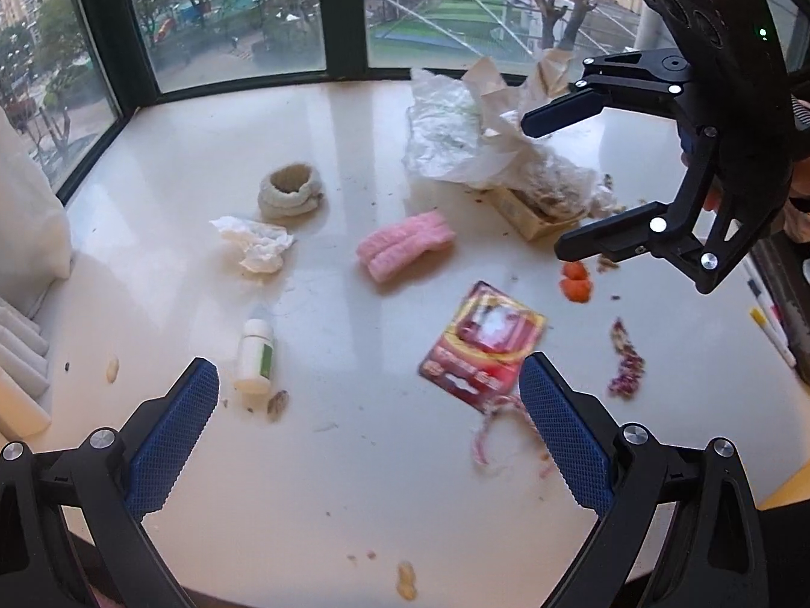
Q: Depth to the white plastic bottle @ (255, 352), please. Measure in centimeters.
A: approximately 30.0 cm
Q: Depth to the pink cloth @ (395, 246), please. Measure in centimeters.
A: approximately 36.1 cm
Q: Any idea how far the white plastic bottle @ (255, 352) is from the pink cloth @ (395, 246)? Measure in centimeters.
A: approximately 16.6 cm
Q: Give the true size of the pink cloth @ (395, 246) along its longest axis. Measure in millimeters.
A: approximately 96 mm
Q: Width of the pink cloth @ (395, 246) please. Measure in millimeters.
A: approximately 42 mm
